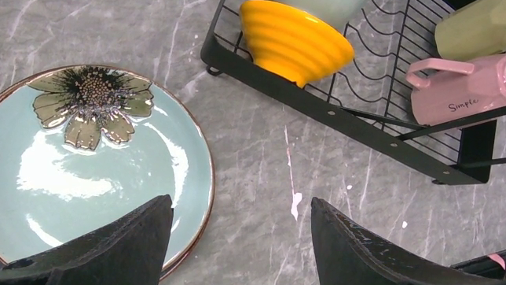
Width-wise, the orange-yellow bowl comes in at 62 mm.
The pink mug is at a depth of 392 mm.
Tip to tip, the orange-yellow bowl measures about 108 mm.
